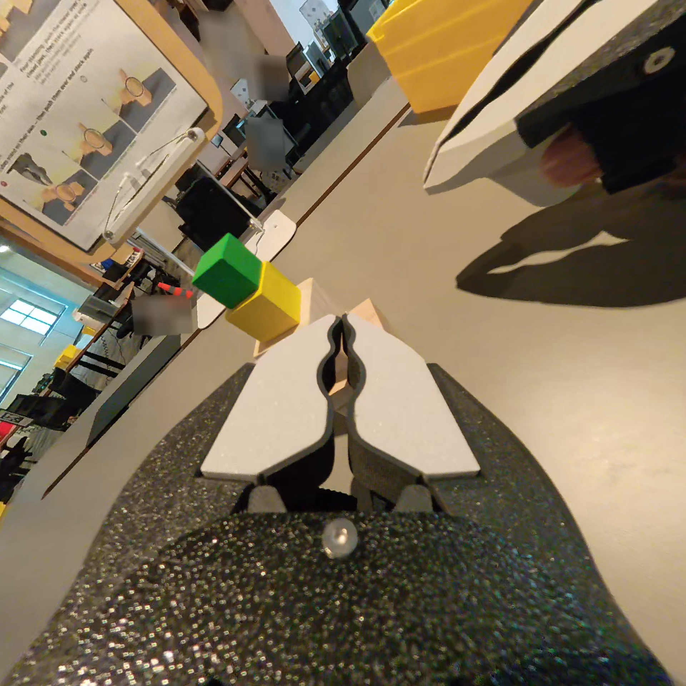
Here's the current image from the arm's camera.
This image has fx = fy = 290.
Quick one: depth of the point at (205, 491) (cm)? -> roughly 6.0 cm
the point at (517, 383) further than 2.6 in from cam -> yes
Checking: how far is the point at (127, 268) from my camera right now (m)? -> roughly 4.897 m
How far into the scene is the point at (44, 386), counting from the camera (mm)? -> roughly 3808 mm
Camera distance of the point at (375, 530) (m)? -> roughly 0.051 m
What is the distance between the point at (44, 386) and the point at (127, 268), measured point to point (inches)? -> roughly 85.2 in
